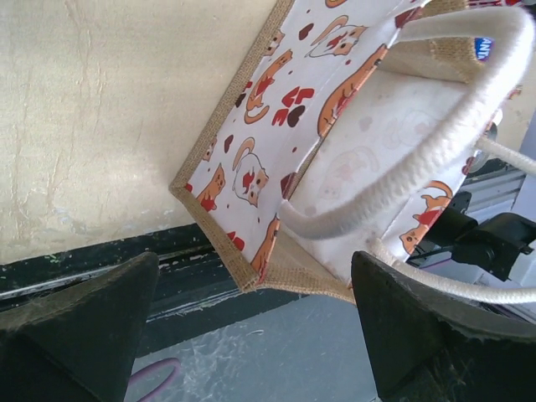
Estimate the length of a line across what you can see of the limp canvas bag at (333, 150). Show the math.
Actual span ~ 24.9 cm
Opposite edges: (192, 150), (507, 150)
Span in pixels = 507 - 192 = 315 px
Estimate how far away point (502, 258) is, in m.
0.416
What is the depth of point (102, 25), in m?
0.226
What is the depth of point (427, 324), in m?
0.079
